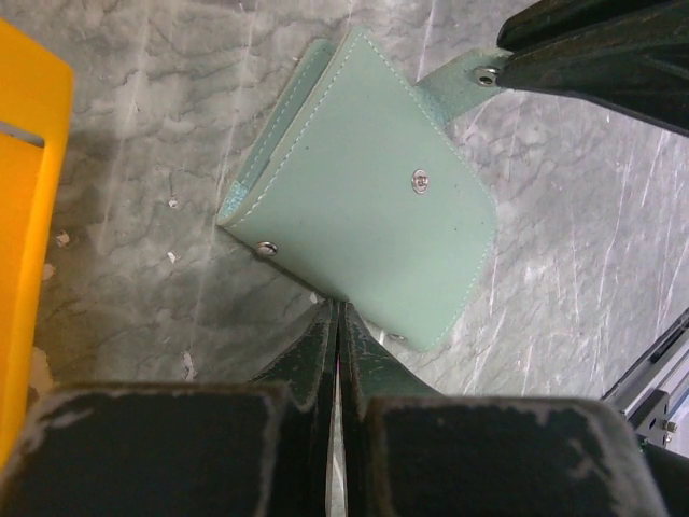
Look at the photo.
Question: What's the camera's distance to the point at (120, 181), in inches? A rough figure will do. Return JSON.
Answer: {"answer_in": 4}

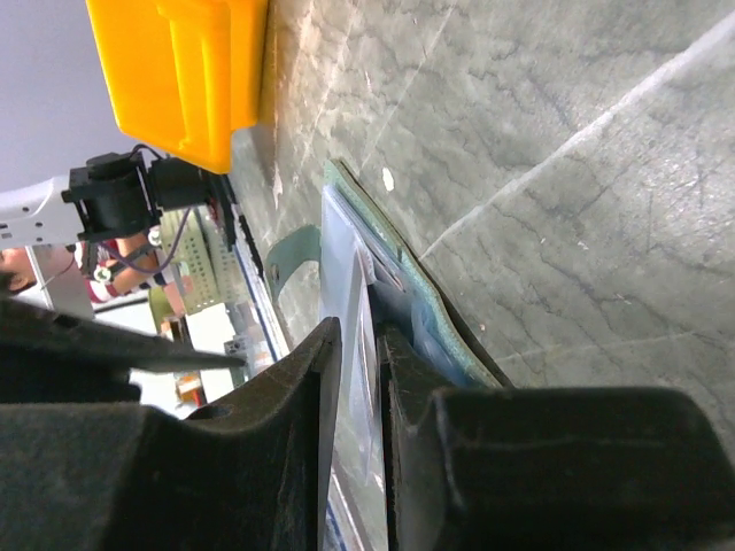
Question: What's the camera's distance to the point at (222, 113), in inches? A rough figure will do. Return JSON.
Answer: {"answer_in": 9}

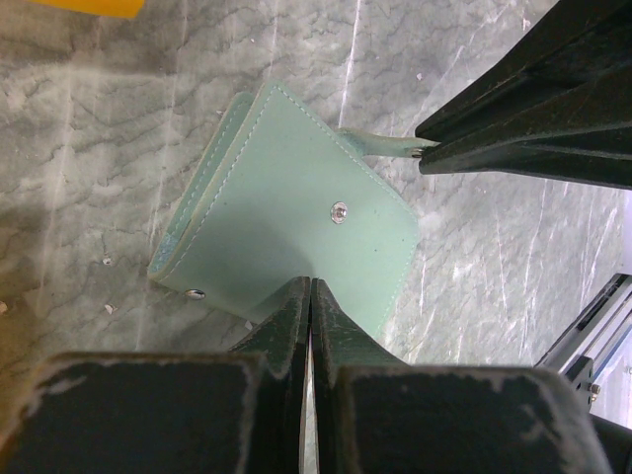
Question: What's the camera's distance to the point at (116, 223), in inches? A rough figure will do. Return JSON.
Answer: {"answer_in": 5}

